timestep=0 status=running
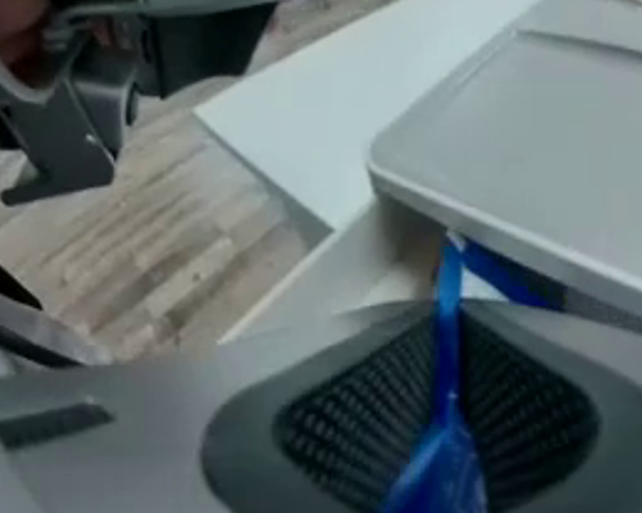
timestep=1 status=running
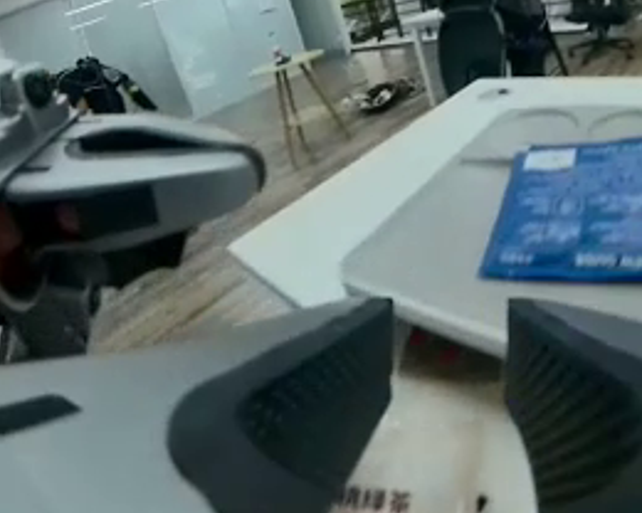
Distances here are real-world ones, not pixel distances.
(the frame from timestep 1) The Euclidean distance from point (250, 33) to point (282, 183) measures 148.4 inches.
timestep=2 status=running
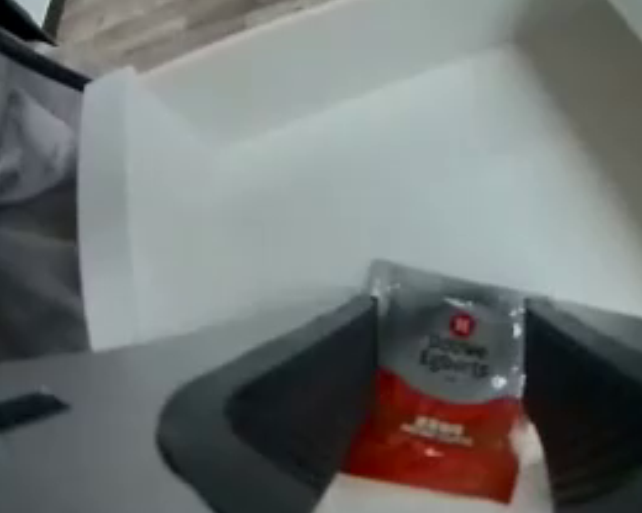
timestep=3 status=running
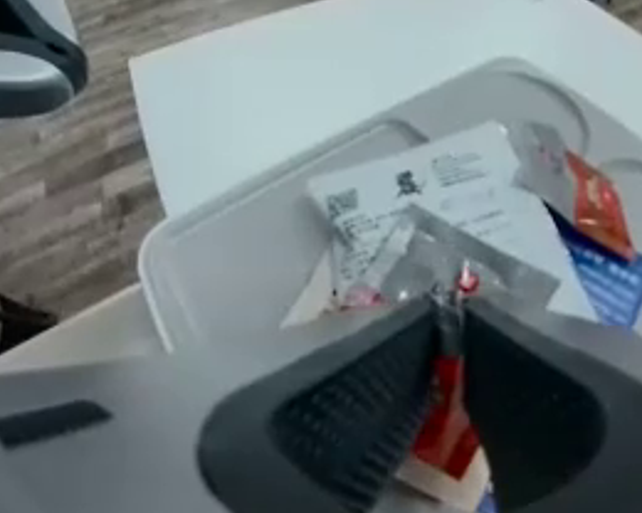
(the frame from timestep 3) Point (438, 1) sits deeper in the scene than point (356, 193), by 8.3 inches.
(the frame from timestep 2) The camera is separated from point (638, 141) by 4.0 inches.
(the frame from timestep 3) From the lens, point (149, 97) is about 13.0 inches away.
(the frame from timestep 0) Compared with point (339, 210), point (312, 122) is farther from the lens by 2.5 inches.
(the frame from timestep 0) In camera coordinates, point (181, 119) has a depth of 71.8 inches.
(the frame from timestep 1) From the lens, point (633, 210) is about 5.9 inches away.
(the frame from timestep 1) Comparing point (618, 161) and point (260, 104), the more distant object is point (260, 104).
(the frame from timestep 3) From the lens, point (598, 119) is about 6.6 inches away.
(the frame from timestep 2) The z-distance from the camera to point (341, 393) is 3.8 inches.
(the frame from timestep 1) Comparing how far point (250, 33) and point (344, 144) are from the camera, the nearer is point (344, 144).
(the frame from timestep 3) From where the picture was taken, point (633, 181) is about 6.0 inches away.
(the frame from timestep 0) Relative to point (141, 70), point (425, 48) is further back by 7.7 inches.
